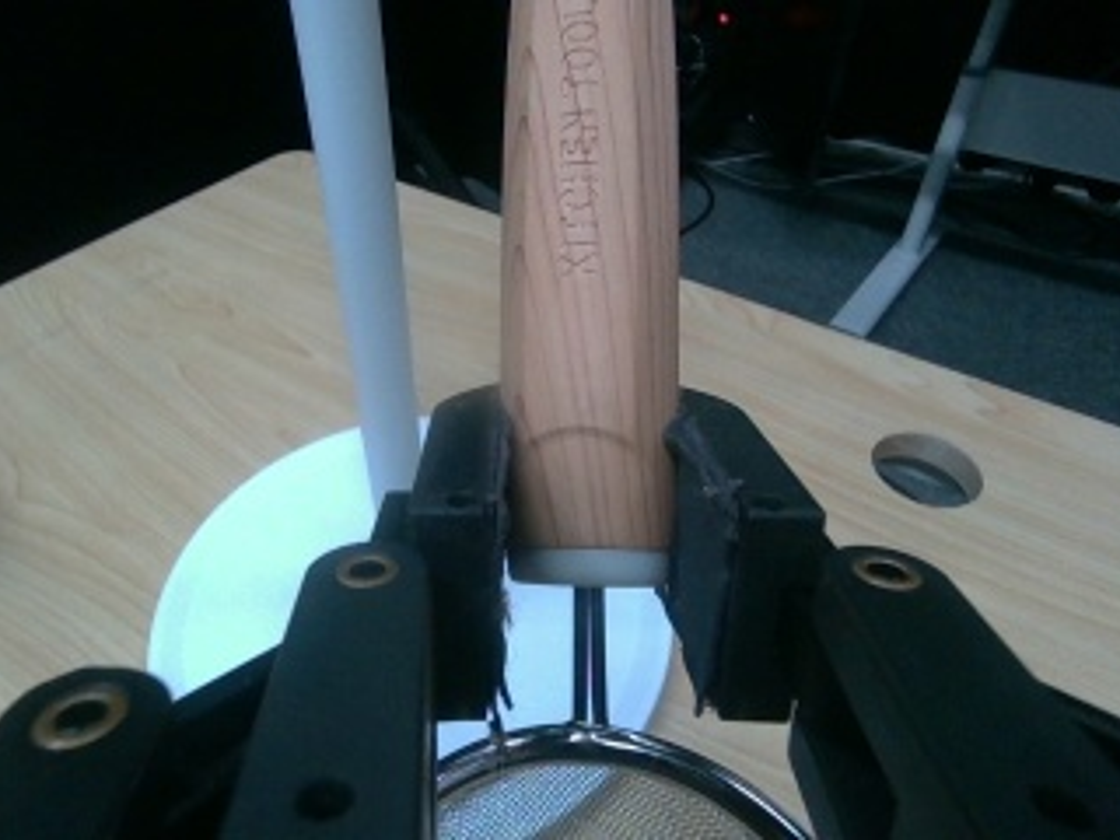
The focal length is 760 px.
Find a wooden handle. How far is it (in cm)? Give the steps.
Location: (593, 85)
Edges: (505, 288), (673, 288)
Size in pixels = 673 - 505 = 168 px
True size ≈ 2.2 cm
Distance = focal length · true size / size in pixels = 760 · 2.2 / 168 = 10.0 cm
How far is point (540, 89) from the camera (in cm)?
9.6
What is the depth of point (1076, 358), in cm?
129.9
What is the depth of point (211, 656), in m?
0.29
